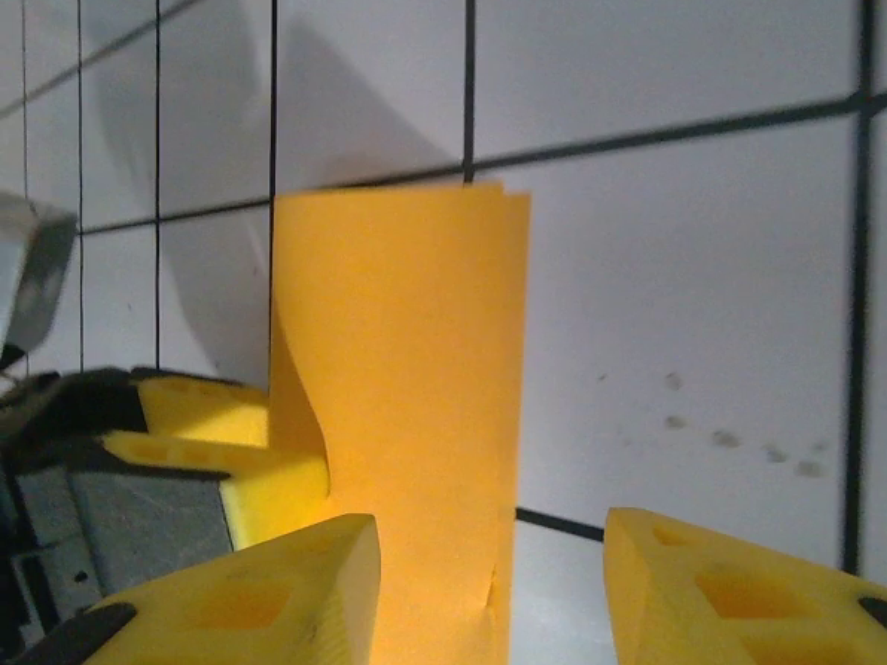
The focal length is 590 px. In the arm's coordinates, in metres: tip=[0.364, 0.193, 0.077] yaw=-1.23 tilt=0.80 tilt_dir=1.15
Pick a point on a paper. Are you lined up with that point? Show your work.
Paper: at (404, 350)
Going straight down, the gripper lands at: (645, 475)
Error right in the picture ≈ -0.077 m
Error up in the picture ≈ 0.033 m
Picture right, in the arm's axes = (cos(yaw), sin(yaw)) = (cos(-1.23), sin(-1.23)) = (0.334, -0.942)
Picture up, in the arm's axes = (-sin(yaw), cos(yaw)) = (0.942, 0.334)
Move = error right * picture right + error up * picture up = -0.077 * (0.334, -0.942) + 0.033 * (0.942, 0.334) = (0.005, 0.084) m
New position = tip + move = (0.364, 0.193) + (0.005, 0.084) = (0.369, 0.277) m
Length of the move = sqrt(0.005^2 + 0.084^2) = 0.084 m
Lined up (within 0.02 m)? 0.084 >= 0.02, so no
